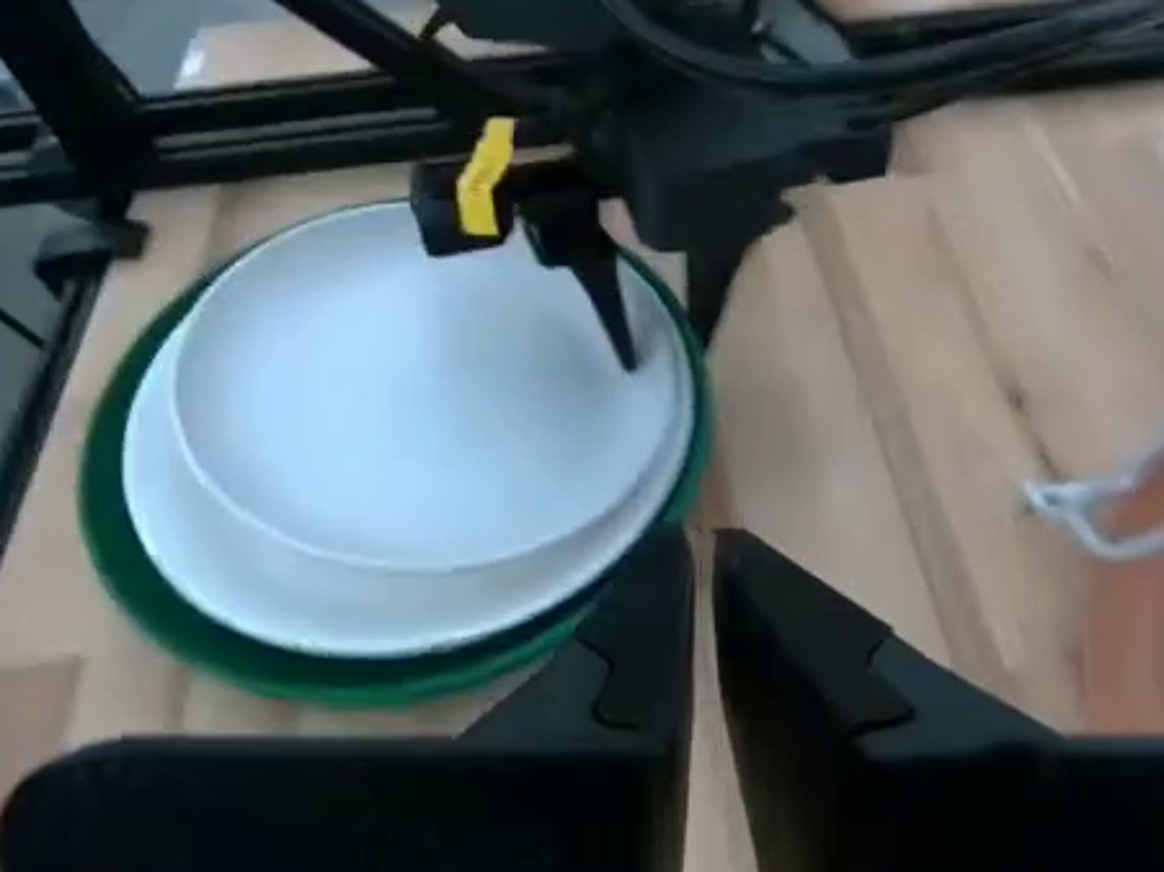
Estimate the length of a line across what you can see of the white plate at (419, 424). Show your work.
Real size ≈ 19.3 cm
Opposite edges: (182, 340), (658, 448)
Size in pixels = √((658 - 182)² + (448 - 340)²) = 488 px
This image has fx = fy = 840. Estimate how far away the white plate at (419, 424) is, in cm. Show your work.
Depth = focal length · real size / size in pixels = 840 · 19.3 / 488 = 33.2 cm
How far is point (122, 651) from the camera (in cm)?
32.6
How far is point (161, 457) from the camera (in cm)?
31.5
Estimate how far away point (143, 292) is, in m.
0.448
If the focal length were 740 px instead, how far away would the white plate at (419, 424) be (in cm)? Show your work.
Depth = focal length · real size / size in pixels = 740 · 19.3 / 488 = 29.3 cm
